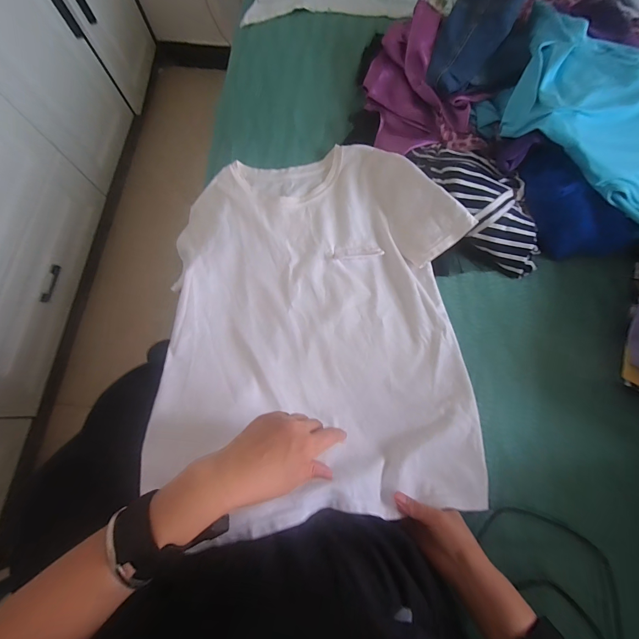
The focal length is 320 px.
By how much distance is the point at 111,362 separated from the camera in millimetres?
1104

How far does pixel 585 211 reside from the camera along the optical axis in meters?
0.48

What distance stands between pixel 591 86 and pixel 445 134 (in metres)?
0.21

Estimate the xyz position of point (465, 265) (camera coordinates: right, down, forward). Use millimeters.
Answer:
(243, -89, 520)

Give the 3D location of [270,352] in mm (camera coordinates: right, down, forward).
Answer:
(-76, 52, 494)

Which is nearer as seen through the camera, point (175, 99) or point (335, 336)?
point (335, 336)

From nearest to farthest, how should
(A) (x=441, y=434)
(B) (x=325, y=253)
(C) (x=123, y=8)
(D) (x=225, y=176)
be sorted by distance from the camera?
1. (A) (x=441, y=434)
2. (B) (x=325, y=253)
3. (D) (x=225, y=176)
4. (C) (x=123, y=8)

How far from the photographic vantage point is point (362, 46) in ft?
2.18

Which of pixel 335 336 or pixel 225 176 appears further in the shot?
pixel 225 176

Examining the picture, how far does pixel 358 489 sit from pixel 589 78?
0.68 m

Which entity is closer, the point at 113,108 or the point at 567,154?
the point at 567,154

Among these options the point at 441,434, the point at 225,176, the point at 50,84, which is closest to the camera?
the point at 441,434

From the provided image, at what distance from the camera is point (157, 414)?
0.45m

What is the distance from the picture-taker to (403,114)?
57.0 centimetres

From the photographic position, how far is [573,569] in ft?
1.34

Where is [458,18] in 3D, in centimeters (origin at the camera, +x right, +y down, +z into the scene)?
(24.4, -52.5, 54.2)

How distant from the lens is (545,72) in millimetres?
476

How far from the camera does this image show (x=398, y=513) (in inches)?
15.88

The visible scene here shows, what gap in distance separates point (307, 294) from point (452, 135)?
1.198 feet

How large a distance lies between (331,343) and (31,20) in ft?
4.00

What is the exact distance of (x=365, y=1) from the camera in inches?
27.69

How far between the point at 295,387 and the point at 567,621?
17.38 inches

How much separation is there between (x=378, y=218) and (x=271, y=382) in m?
0.33
